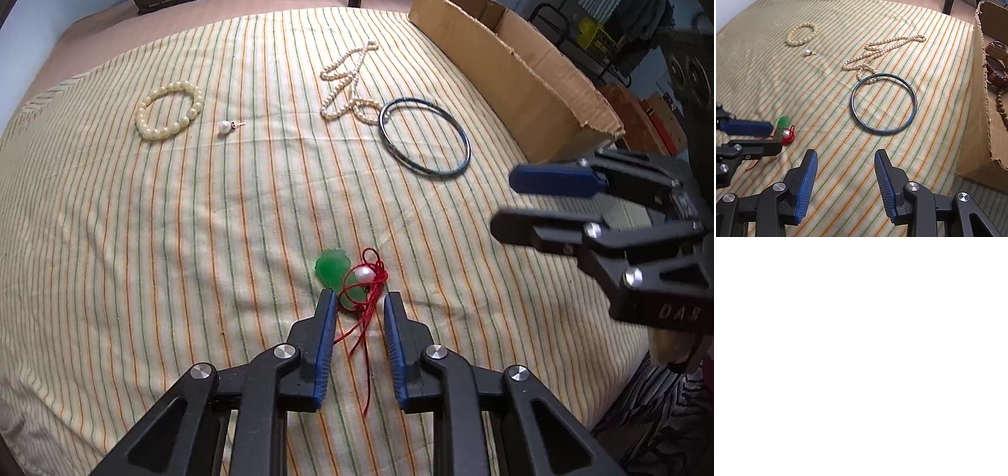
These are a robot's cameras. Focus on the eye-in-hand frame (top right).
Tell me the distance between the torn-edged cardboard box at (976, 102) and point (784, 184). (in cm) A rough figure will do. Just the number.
16

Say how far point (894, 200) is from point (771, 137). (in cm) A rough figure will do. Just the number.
16

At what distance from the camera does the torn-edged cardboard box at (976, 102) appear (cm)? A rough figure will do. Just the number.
13

